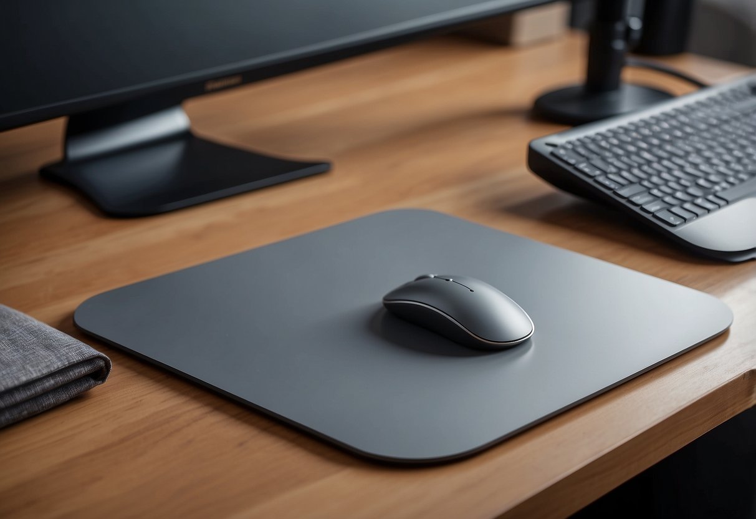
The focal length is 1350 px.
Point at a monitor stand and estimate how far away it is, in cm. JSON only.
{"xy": [159, 161], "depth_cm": 109.1}
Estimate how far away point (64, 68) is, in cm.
96.4
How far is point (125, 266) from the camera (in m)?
0.94
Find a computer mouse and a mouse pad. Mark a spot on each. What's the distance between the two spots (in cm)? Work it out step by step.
Computer mouse: pixel (462, 310), depth ≈ 80.8 cm
Mouse pad: pixel (396, 363), depth ≈ 80.0 cm
Offset in the image plane ≈ 5.0 cm
Depth offset = 80.8 − 80.0 = 0.8 cm
Total distance = √(offset in the image plane² + depth offset²) = √(5.0² + 0.8²) = 5.1 cm
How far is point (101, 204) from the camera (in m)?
1.03
